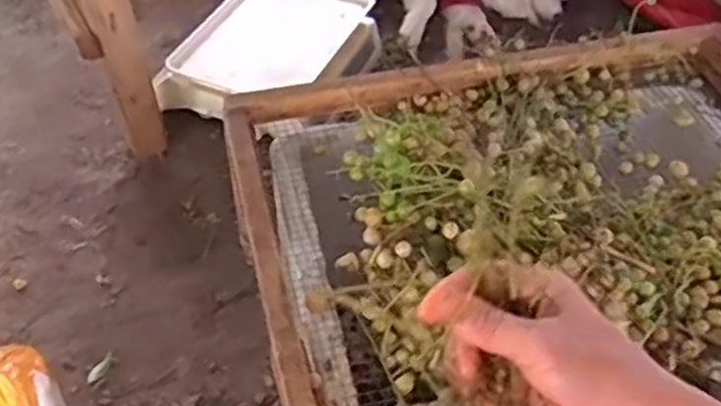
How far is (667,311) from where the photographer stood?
644 mm

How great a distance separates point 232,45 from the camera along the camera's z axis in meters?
1.33

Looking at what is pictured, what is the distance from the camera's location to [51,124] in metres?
1.22

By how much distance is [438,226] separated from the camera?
68.4 centimetres

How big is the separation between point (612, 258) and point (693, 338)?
3.55 inches

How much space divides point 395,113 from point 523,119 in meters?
0.14

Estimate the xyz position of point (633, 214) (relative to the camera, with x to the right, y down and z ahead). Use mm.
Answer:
(248, 12, 721)

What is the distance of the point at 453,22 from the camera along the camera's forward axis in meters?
1.41

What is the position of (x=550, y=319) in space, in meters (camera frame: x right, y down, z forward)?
(0.091, 0.056, 0.379)

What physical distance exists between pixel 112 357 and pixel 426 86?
51.2 cm

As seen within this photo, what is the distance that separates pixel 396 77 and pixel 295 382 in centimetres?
37.7

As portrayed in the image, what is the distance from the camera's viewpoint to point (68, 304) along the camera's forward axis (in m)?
1.02

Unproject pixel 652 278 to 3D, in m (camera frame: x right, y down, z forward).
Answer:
(0.240, 0.063, 0.651)

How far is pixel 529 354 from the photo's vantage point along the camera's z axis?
37.2 cm

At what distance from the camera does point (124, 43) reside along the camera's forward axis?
1.02 metres

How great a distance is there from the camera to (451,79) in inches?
32.95

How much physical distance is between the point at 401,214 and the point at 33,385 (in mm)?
340

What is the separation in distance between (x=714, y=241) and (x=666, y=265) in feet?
0.21
